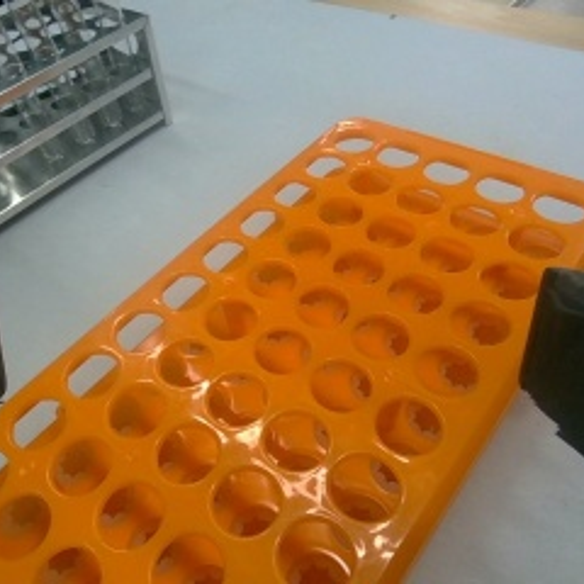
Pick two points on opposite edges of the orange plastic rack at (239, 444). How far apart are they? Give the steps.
Actual size ~ 12.1 cm
Edge pixels: (130, 298), (453, 494)
Apparent size = sqrt((453 - 130)**2 + (494 - 298)**2) = 378 px
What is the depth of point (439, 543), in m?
0.172
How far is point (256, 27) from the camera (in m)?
0.451
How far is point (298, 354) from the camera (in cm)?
17.5
